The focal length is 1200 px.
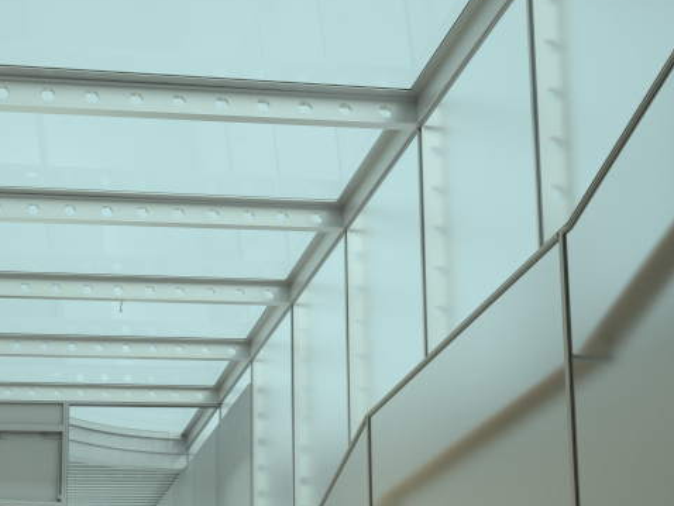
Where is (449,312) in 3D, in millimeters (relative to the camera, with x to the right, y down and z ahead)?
(738, 402, 8262)

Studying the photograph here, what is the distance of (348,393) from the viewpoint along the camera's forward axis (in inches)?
399

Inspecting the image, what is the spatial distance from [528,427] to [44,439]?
11.9 metres

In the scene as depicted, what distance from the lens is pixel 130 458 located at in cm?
1458

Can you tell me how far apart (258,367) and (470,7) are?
587 centimetres

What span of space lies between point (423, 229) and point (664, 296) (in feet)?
20.2

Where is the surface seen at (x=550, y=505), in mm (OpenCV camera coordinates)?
(558, 642, 3126)

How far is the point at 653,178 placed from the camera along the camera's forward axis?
116 inches

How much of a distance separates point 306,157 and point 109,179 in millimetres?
1579

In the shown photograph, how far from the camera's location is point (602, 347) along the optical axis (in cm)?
301

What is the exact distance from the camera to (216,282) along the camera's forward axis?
12103 millimetres

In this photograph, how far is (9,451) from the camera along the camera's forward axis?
14.2 m

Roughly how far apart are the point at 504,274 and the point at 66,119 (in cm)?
351

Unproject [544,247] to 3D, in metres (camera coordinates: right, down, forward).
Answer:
(0.55, 0.00, 3.38)

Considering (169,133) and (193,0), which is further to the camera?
(169,133)

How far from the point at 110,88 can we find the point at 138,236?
8.22ft

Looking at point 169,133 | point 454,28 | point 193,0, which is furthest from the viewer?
point 169,133

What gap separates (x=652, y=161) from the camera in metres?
2.95

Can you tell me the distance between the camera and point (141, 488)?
1446cm

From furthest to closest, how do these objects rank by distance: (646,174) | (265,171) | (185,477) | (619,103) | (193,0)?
1. (185,477)
2. (265,171)
3. (193,0)
4. (619,103)
5. (646,174)

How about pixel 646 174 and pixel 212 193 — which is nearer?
pixel 646 174

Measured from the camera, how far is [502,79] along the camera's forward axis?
7.97 meters

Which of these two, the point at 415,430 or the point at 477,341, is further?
the point at 415,430
